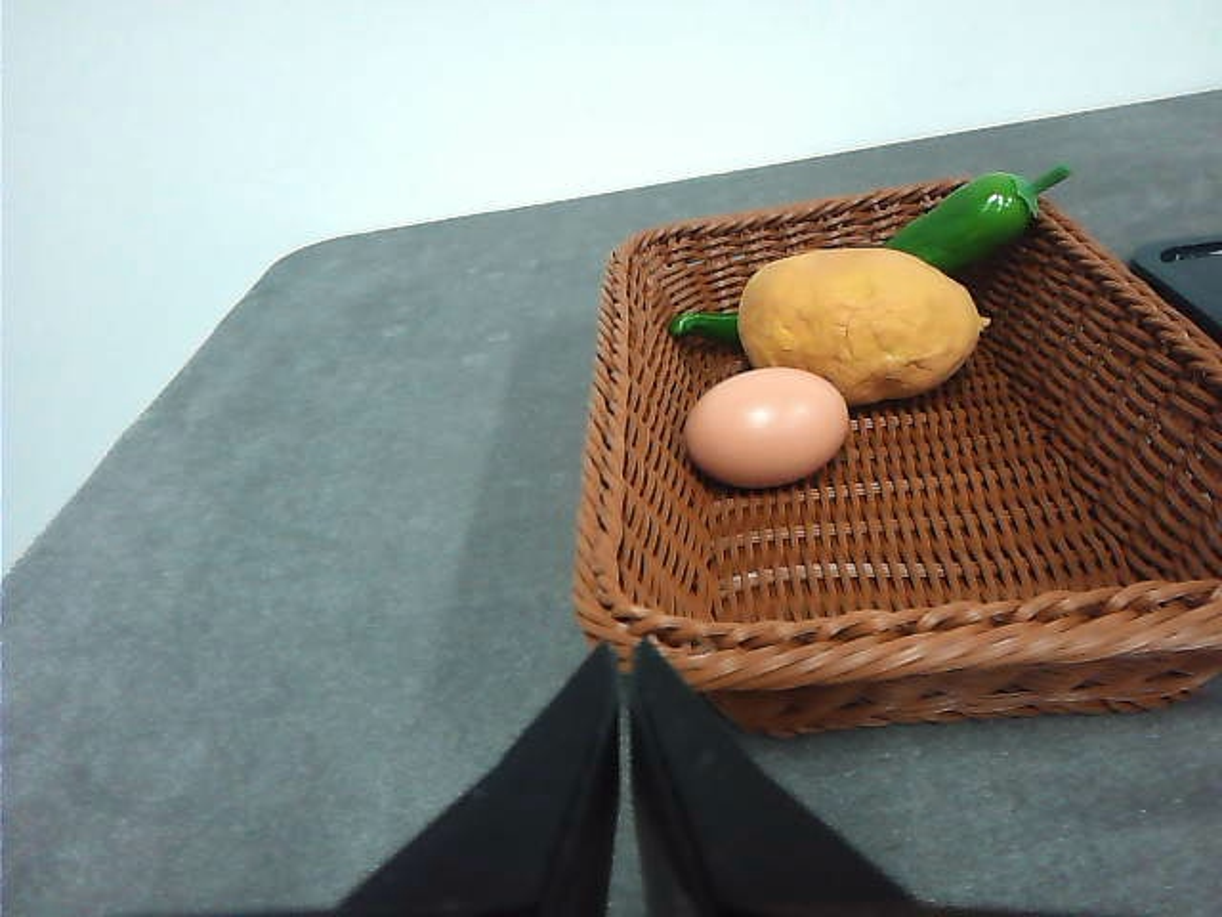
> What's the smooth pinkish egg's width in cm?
5.9 centimeters
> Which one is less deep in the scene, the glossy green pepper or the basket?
The basket
